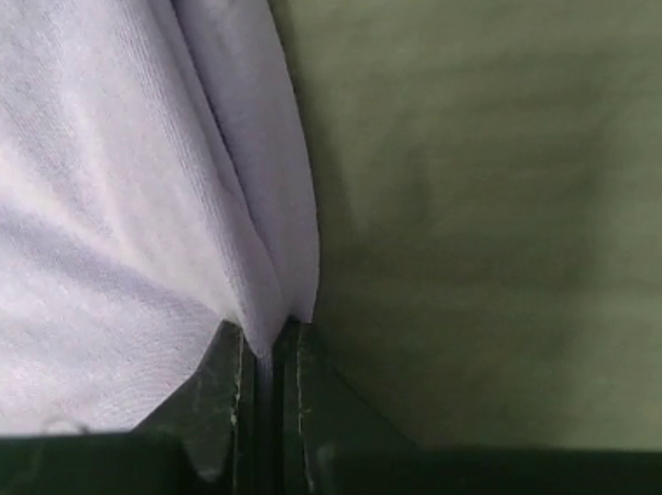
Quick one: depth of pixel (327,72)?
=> About 13.5 centimetres from the camera.
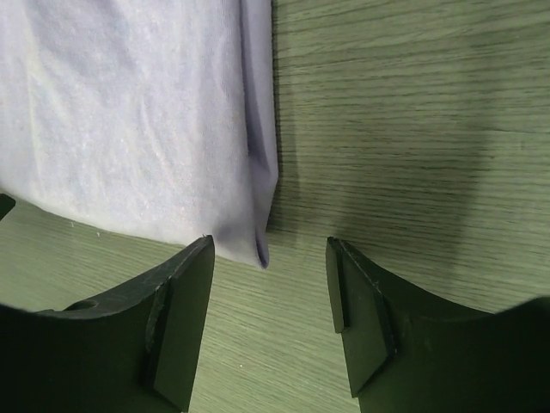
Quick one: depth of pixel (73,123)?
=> About 20.8 centimetres from the camera.
